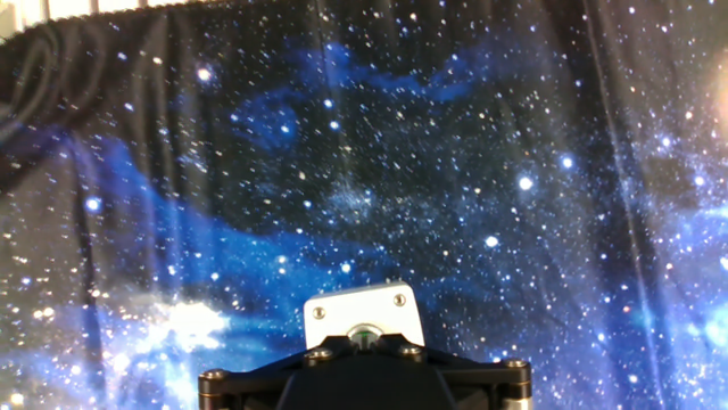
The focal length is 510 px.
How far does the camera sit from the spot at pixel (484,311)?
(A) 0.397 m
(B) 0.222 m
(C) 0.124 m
A
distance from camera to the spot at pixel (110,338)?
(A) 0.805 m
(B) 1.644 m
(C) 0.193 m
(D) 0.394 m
D
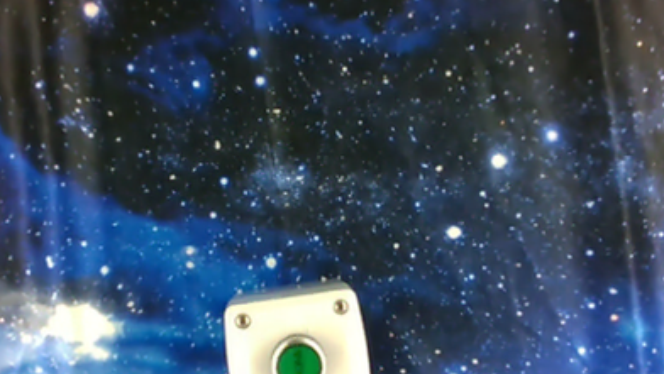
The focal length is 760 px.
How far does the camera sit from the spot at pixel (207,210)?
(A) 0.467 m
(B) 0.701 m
A
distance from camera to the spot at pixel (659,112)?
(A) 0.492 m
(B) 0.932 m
A
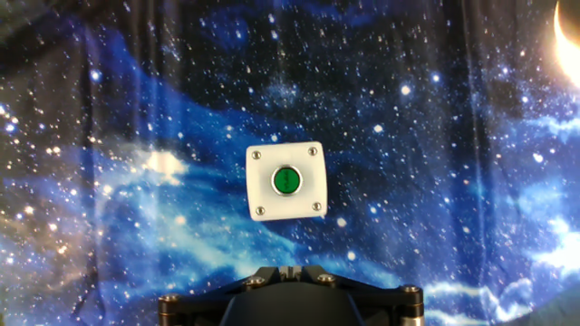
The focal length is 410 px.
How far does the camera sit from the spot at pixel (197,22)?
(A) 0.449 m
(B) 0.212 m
A
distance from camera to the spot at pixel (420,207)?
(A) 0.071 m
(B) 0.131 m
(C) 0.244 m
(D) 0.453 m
D
